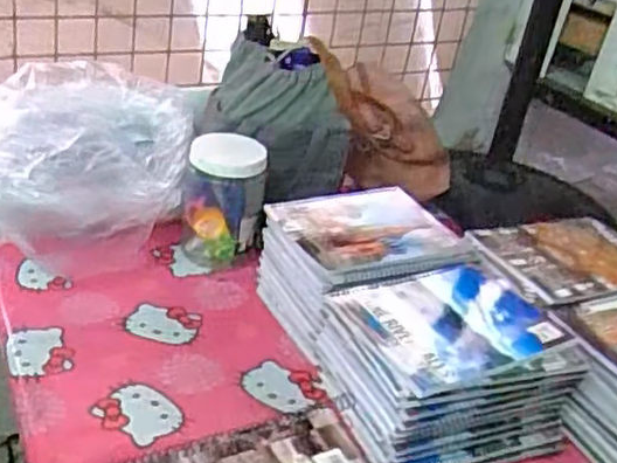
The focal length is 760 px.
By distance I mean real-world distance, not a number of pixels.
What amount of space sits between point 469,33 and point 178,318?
76.9cm

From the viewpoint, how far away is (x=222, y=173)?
36.26 inches

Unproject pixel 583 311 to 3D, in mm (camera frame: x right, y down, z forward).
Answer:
(279, 81, 817)

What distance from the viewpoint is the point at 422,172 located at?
1.130 m

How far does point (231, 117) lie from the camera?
101.3cm

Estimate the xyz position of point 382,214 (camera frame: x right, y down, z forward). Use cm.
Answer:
(8.7, -2.1, 92.0)

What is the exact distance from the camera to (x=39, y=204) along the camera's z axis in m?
0.855

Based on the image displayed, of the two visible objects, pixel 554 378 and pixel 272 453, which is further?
pixel 554 378

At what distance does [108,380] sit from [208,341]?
0.130m

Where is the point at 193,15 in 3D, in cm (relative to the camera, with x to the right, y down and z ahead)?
(-17.0, -31.9, 109.3)

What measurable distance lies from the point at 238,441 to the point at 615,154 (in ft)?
4.421

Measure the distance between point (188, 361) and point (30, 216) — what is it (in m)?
0.268

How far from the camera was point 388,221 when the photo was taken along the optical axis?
0.914 m

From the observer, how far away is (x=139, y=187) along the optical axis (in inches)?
34.50

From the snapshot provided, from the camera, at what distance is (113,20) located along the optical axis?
1075mm

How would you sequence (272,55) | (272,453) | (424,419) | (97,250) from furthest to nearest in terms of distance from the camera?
(272,55) → (97,250) → (424,419) → (272,453)

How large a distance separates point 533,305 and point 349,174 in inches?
14.01

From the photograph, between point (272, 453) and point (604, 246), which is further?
point (604, 246)

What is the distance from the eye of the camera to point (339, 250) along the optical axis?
0.839m

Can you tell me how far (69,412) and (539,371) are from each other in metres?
0.443

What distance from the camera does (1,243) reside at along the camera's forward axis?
2.983 feet

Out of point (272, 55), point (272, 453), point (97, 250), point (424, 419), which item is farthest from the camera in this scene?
point (272, 55)

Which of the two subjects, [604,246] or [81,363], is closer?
[81,363]
